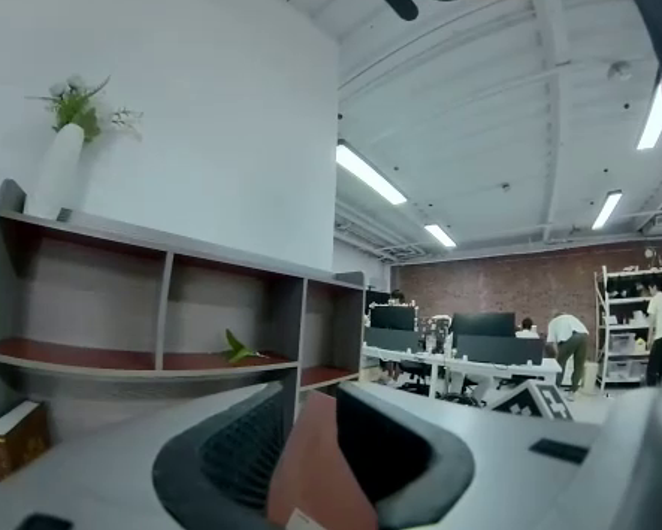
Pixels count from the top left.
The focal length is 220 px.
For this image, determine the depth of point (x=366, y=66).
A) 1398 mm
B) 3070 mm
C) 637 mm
A)

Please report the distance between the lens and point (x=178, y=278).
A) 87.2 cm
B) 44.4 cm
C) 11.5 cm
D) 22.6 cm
B)

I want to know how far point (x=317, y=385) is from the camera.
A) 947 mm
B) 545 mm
B)

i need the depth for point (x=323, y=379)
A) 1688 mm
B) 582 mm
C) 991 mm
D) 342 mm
B)

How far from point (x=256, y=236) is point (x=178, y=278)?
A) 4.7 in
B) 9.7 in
B)

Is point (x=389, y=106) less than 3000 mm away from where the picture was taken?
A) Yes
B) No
A)

